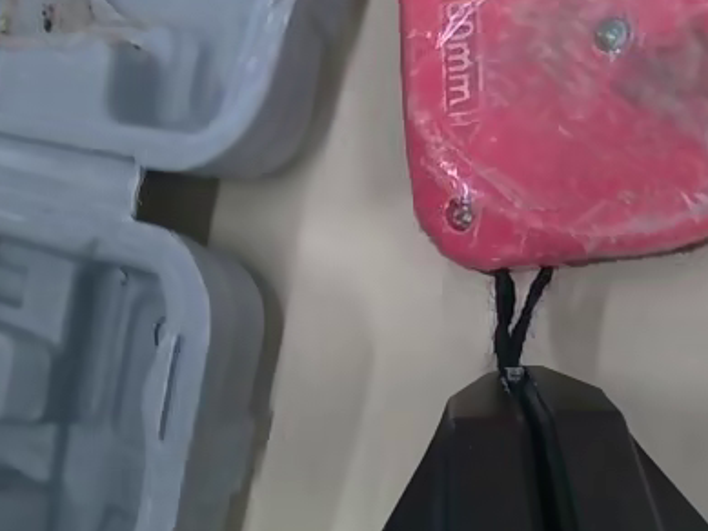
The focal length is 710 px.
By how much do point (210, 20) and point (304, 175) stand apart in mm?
41

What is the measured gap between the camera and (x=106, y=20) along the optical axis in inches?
6.47

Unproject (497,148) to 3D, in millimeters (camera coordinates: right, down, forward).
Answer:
(19, -16, 96)

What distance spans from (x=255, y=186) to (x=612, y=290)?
0.229ft

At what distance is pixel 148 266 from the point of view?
0.433 ft

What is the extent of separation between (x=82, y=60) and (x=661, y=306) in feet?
0.392

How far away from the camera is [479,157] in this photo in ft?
0.317

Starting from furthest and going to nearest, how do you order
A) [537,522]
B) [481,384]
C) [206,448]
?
1. [206,448]
2. [481,384]
3. [537,522]

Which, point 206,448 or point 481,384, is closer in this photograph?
point 481,384

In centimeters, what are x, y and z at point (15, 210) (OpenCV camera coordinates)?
(-6.6, -1.1, 15.1)

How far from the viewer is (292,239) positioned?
138 millimetres

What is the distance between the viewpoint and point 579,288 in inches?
4.66

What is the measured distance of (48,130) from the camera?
0.484ft

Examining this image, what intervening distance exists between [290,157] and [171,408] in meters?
0.051

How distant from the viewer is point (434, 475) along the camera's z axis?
0.069 meters

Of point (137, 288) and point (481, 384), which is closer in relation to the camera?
point (481, 384)

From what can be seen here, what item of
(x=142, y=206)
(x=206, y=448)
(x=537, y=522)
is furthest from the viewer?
(x=142, y=206)

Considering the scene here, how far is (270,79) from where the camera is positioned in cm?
12.2

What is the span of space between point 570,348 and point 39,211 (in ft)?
0.343

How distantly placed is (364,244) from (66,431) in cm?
7.7

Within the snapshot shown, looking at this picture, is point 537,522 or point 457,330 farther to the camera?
point 457,330

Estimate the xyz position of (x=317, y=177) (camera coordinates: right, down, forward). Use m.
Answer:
(-0.006, -0.016, 0.137)

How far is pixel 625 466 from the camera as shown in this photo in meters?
0.067
